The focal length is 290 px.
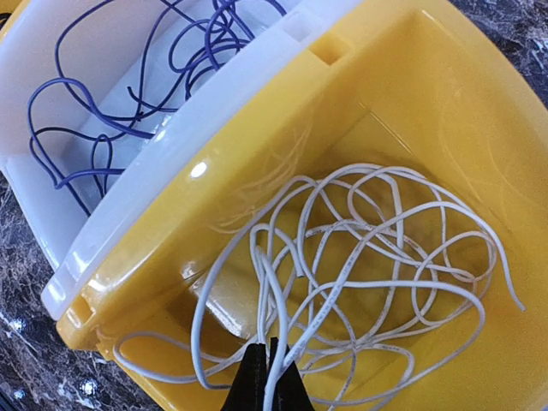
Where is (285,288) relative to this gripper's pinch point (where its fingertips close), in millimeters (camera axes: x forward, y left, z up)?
(34, -8, 15)

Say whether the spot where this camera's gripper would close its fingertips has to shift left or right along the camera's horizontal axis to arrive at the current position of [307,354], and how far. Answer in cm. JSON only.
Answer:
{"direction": "right", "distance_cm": 1.9}

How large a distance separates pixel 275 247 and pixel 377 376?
0.083 m

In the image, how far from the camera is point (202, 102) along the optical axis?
0.201 feet

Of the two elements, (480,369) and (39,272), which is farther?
(39,272)

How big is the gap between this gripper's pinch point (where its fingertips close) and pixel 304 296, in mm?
40

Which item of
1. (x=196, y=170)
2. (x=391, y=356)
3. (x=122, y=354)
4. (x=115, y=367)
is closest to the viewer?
(x=196, y=170)

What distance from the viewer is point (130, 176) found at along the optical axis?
0.210 feet

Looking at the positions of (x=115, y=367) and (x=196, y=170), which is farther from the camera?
(x=115, y=367)

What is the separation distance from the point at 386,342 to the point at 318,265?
5.2cm

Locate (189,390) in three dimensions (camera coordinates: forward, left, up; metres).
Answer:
(0.109, 0.034, -0.081)

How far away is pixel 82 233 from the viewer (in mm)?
67

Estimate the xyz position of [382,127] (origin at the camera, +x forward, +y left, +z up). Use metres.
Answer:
(0.126, -0.054, 0.037)

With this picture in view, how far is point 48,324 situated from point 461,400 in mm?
250

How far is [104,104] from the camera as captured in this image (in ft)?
0.499

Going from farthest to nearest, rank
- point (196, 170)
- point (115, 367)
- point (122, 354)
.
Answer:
point (115, 367) > point (122, 354) > point (196, 170)

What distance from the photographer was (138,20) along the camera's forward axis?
12.7 cm

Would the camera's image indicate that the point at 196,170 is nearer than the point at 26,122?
Yes

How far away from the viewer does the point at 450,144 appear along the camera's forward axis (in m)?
0.087

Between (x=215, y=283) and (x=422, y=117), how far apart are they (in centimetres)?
11.6

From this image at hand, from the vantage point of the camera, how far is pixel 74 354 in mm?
161

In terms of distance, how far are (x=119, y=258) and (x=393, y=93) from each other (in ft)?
0.342

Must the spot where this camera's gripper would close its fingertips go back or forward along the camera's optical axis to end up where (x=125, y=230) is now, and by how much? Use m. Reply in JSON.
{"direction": "back", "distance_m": 0.030}

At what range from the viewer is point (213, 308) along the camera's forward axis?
0.453 ft

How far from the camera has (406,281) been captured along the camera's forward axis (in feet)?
0.366

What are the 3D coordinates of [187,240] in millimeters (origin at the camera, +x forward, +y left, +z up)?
(70, 19, -8)

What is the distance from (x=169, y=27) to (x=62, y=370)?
252 mm
